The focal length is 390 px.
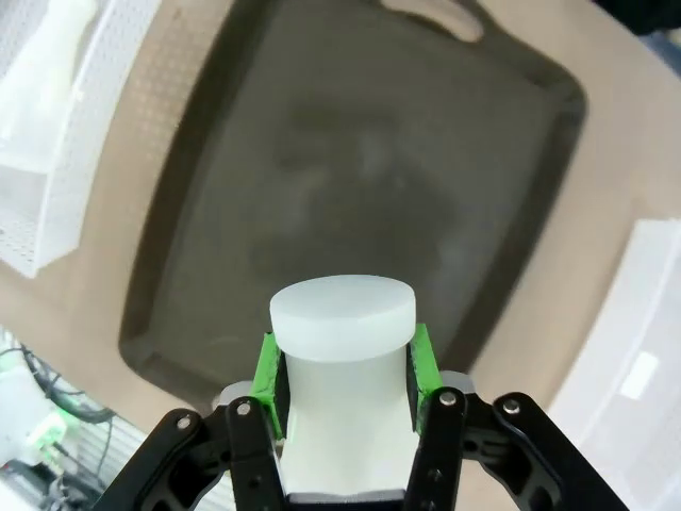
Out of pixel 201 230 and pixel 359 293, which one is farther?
pixel 201 230

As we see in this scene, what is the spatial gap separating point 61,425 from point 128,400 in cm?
34.5

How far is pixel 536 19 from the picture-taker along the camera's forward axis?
0.249 metres

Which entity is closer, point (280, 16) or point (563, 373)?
point (280, 16)

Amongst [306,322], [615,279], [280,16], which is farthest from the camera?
[615,279]

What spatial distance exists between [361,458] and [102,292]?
31.1 centimetres

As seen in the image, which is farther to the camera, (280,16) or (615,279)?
(615,279)

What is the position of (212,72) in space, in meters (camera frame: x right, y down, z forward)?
(-0.099, -0.148, 0.260)

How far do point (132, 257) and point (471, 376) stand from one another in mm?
322

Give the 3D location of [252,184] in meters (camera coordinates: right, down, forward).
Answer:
(-0.069, -0.064, 0.292)

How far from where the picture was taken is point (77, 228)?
303mm

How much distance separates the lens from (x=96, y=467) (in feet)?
1.843

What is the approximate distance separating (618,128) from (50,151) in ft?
1.761

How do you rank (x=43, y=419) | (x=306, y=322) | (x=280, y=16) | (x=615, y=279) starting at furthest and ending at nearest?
1. (x=43, y=419)
2. (x=615, y=279)
3. (x=280, y=16)
4. (x=306, y=322)

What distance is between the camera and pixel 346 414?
4.93 inches

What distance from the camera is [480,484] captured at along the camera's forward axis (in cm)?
36.0

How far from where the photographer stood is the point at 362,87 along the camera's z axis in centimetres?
27.1

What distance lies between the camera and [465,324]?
306mm

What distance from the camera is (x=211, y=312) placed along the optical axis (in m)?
0.320

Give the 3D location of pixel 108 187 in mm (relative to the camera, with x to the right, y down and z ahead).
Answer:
(-212, -71, 302)

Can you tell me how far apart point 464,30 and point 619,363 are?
11.69 inches

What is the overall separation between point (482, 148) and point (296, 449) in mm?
248

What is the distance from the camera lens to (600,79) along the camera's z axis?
25.5cm
